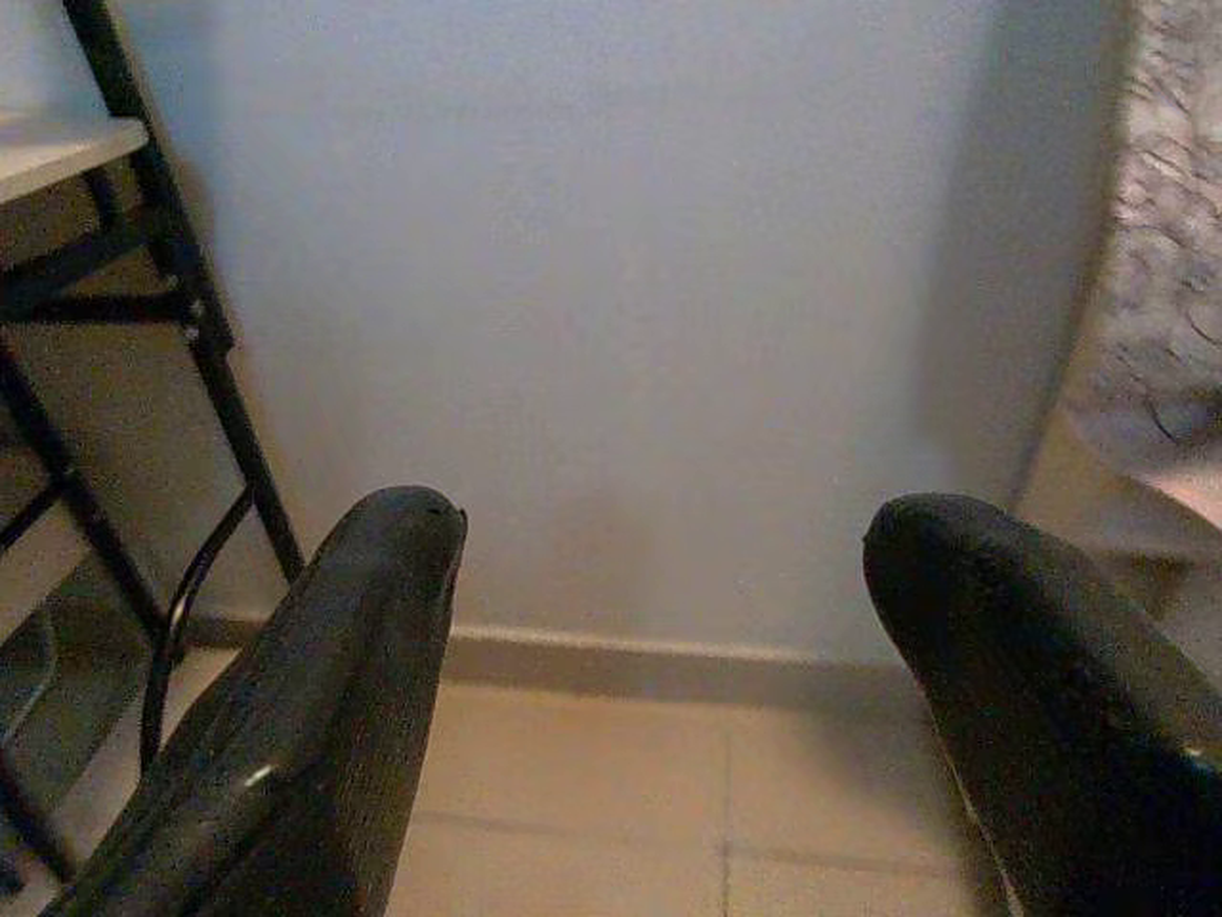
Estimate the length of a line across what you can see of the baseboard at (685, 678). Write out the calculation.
True size ~ 6.4 cm
Opposite edges: (684, 700), (689, 645)
Size in pixels = sqrt((689 - 684)**2 + (700 - 645)**2) = 55 px
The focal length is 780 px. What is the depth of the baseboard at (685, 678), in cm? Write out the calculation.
Distance from the camera = focal length * true size / size in pixels = 780 * 6.4 / 55 = 90.8 cm
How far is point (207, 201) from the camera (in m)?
0.674
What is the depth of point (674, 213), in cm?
63.1
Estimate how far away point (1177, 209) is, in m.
0.376
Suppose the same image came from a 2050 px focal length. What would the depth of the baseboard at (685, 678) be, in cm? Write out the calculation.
Distance from the camera = focal length * true size / size in pixels = 2050 * 6.4 / 55 = 238.5 cm
